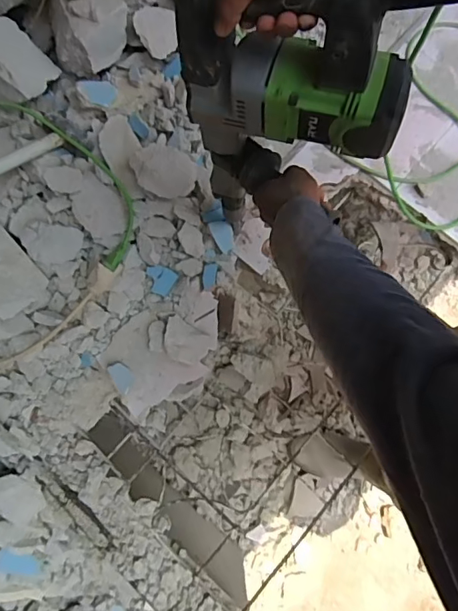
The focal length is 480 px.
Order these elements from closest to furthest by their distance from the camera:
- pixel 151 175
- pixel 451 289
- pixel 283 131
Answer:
pixel 283 131 → pixel 151 175 → pixel 451 289

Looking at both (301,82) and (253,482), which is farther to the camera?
(253,482)

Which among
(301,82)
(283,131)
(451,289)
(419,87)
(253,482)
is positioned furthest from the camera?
(451,289)

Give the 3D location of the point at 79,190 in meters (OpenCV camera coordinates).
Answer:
(-0.270, -0.208, 0.835)

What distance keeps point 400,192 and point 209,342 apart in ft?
1.574

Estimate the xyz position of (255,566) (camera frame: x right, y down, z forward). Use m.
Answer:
(0.071, 0.699, 1.366)

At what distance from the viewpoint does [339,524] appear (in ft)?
4.679

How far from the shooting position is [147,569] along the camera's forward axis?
859mm

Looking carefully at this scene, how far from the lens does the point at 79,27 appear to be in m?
0.799

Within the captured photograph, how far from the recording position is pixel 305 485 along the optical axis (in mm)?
1376

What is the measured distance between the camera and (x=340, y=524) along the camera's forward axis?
142.5 centimetres

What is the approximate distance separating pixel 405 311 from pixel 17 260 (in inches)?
27.35

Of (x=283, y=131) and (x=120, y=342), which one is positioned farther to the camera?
(x=120, y=342)

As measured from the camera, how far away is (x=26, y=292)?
817mm

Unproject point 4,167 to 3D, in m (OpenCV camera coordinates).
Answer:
(-0.385, -0.237, 0.791)

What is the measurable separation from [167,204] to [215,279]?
0.545 ft

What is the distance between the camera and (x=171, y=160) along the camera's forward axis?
84.6 centimetres

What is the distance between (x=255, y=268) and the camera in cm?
90.7

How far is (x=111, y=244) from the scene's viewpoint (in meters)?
0.858

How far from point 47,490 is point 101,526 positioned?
14.1 cm

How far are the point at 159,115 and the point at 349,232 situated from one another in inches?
32.14

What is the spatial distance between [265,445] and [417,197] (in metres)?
0.745

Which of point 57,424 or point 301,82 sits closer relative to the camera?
point 301,82
